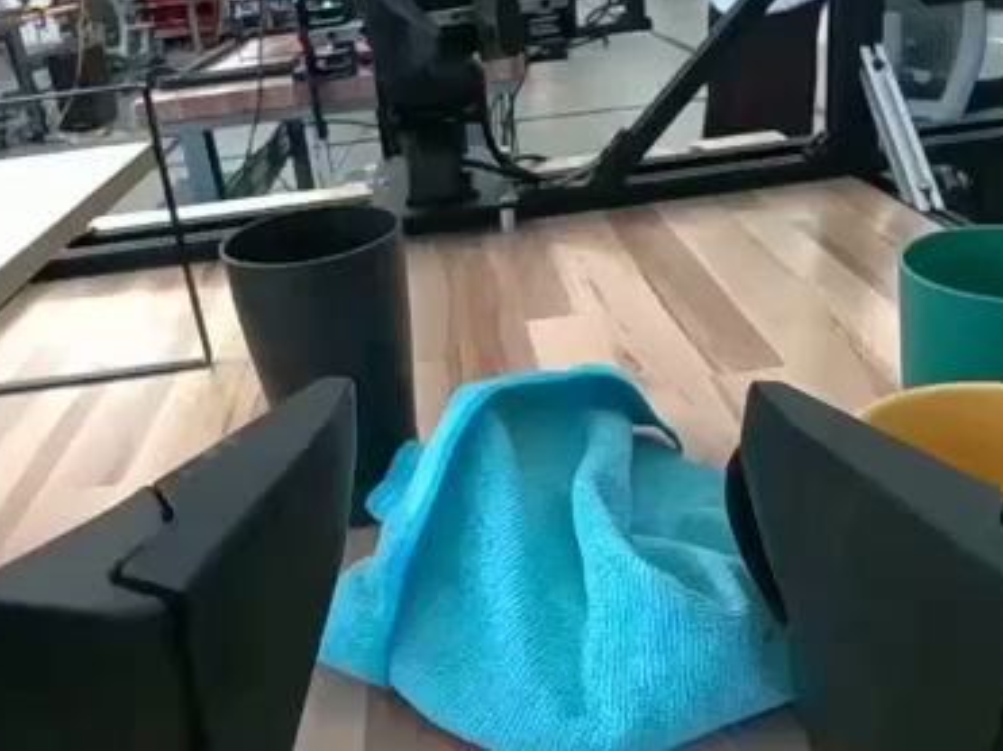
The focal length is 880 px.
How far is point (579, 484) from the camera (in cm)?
32.6
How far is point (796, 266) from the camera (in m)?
0.622
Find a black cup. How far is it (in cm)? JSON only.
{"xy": [333, 330], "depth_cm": 36.1}
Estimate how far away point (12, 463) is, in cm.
48.2
